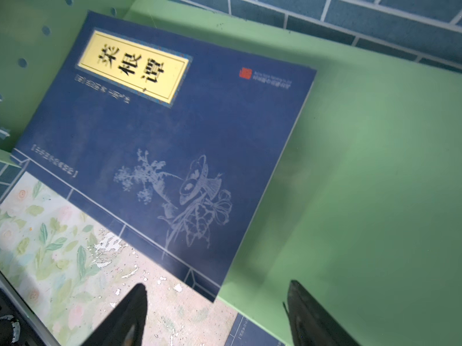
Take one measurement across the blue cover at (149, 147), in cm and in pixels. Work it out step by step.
Physical size ≈ 12.6 cm
Edge pixels: (111, 230), (199, 41)
Size in the image = √((199 - 111)² + (230 - 41)²) = 208 px
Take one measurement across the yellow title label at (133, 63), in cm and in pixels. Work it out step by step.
Physical size ≈ 3.2 cm
Edge pixels: (124, 85), (141, 44)
Size in the image = √((141 - 124)² + (85 - 44)²) = 44 px
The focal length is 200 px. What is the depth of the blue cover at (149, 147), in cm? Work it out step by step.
Distance from the camera = focal length · physical size / size in the image = 200 · 12.6 / 208 = 12.1 cm
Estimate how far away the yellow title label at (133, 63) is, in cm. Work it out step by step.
Distance from the camera = focal length · physical size / size in the image = 200 · 3.2 / 44 = 14.5 cm
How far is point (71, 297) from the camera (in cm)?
41.7
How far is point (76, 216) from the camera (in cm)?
46.5
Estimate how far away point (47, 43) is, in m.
0.156
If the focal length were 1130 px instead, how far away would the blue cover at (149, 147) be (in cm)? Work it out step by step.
Distance from the camera = focal length · physical size / size in the image = 1130 · 12.6 / 208 = 68.5 cm
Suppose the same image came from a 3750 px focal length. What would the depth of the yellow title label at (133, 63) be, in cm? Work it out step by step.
Distance from the camera = focal length · physical size / size in the image = 3750 · 3.2 / 44 = 272.7 cm
